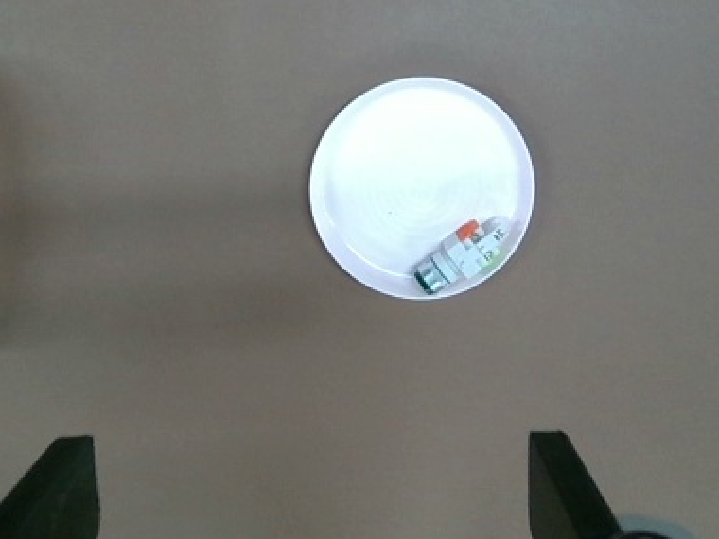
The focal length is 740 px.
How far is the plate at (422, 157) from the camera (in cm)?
60.8
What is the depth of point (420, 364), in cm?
63.6
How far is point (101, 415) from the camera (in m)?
0.649
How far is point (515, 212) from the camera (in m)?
0.608
